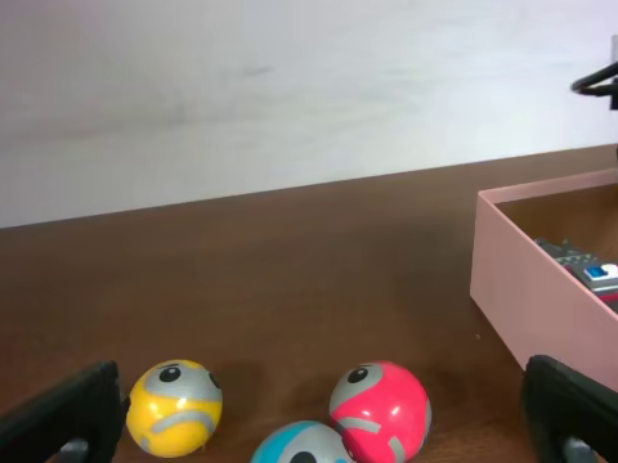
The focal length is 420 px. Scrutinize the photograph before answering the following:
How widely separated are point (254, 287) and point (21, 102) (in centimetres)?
41.7

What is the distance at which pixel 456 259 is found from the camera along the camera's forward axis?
1.378 ft

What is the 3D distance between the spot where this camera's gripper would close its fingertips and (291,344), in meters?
0.262

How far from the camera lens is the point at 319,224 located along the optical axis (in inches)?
20.56

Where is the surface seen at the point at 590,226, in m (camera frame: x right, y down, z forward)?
(0.230, -0.004, 0.329)

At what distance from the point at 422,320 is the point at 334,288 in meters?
0.093

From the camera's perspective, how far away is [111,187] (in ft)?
2.037

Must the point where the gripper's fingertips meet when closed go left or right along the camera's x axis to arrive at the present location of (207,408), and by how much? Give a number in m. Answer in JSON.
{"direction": "left", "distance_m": 0.065}

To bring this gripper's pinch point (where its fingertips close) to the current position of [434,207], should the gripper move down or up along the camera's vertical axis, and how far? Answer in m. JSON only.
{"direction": "up", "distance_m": 0.064}

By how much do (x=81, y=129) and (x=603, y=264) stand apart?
24.29 inches

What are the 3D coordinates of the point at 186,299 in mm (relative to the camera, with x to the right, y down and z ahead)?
(-123, 68, 425)

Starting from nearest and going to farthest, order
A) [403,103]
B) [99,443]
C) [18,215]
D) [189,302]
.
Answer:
1. [99,443]
2. [189,302]
3. [403,103]
4. [18,215]

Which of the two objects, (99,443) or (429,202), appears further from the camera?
(429,202)

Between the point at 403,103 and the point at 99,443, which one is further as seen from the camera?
the point at 403,103

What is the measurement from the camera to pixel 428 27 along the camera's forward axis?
0.538 meters

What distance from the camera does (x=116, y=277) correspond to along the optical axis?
0.481 m

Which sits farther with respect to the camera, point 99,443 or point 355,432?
point 355,432

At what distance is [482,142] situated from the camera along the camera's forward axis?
614 mm

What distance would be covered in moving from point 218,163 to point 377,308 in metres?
0.349

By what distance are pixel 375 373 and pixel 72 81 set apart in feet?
1.777

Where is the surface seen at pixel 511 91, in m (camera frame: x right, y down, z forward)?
(0.289, -0.199, 0.580)

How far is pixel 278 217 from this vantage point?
551mm

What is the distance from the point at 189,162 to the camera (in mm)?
608

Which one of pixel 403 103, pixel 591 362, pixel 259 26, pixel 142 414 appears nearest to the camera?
pixel 591 362

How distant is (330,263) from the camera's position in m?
0.445

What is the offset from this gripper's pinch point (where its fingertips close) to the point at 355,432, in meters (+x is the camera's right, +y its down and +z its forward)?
(0.022, 0.075, 0.129)

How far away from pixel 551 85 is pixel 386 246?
36.5 centimetres
